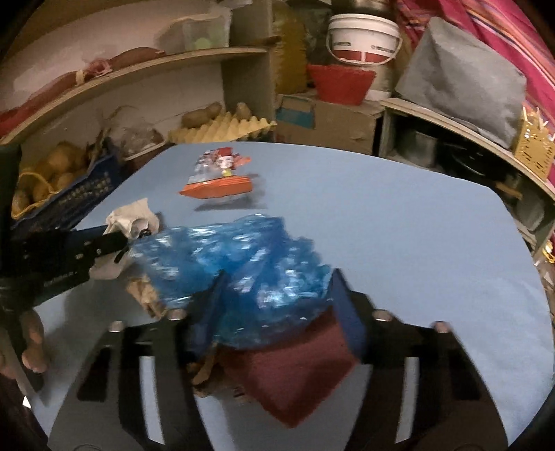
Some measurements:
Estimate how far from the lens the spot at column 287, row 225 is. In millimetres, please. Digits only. 222
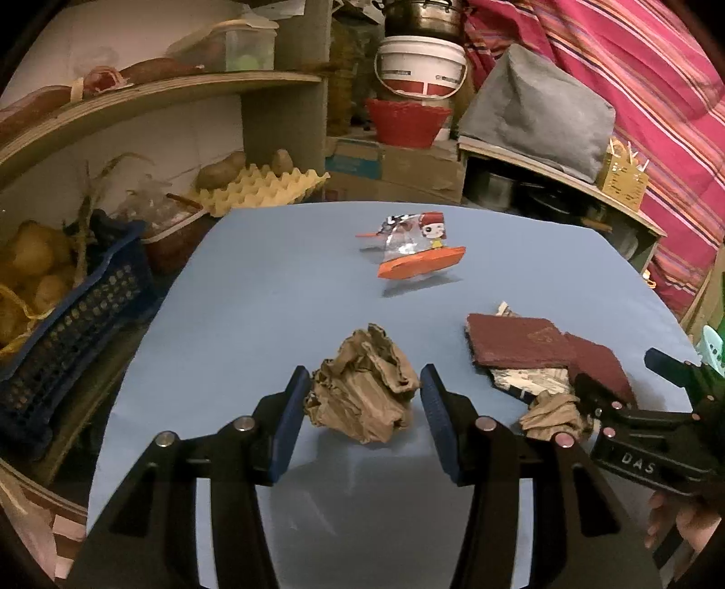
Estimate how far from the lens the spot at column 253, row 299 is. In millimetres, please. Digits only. 239
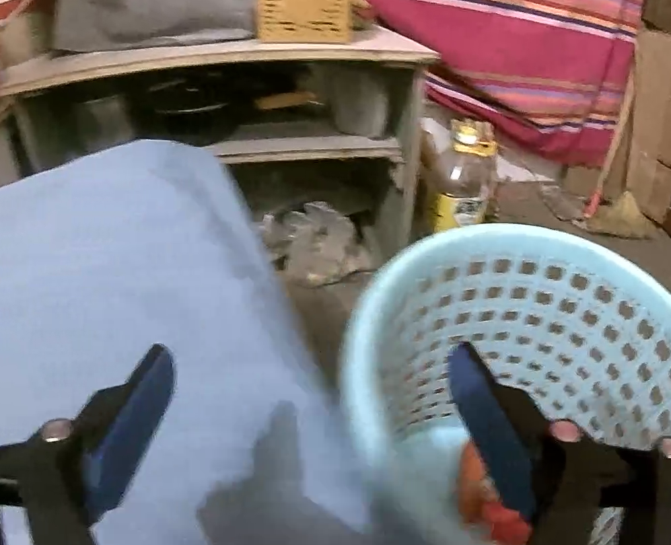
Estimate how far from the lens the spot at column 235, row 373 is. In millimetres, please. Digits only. 207
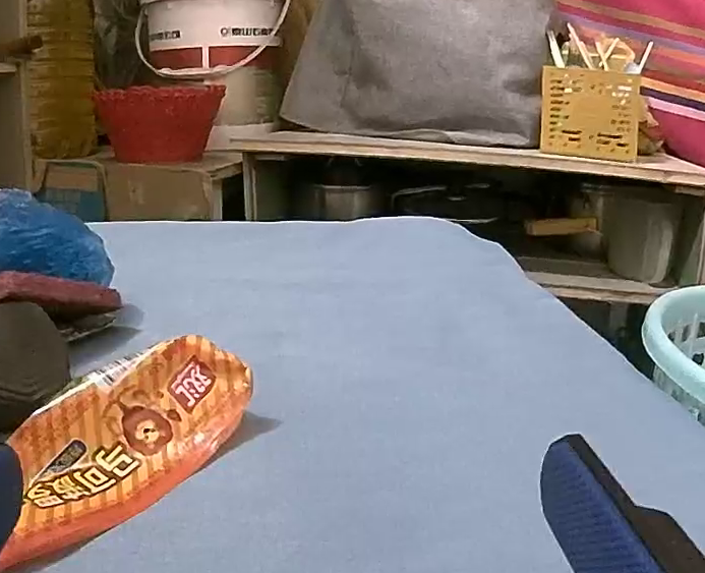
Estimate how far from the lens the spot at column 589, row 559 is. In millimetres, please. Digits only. 93
